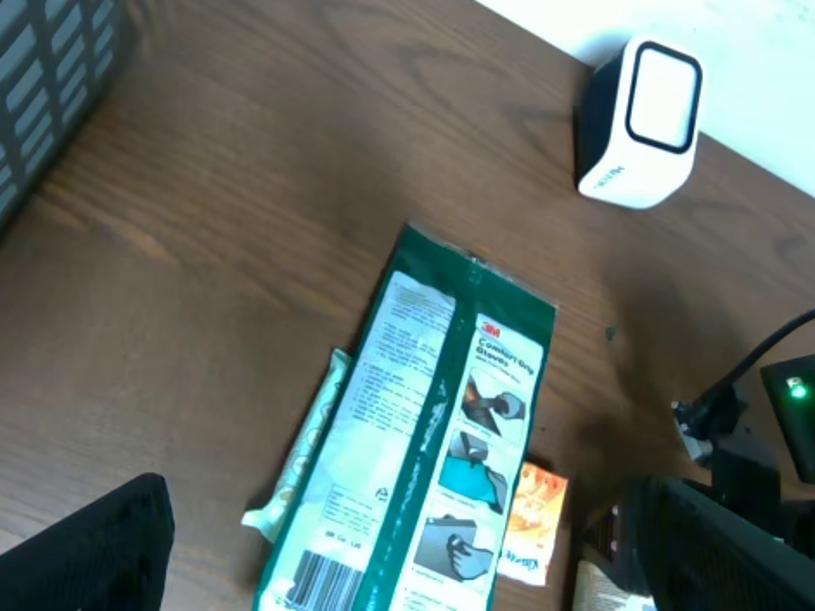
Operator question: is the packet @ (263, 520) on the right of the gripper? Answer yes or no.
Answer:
no
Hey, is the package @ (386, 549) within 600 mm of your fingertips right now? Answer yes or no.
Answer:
yes
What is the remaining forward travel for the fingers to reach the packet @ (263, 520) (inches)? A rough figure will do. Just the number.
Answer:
7
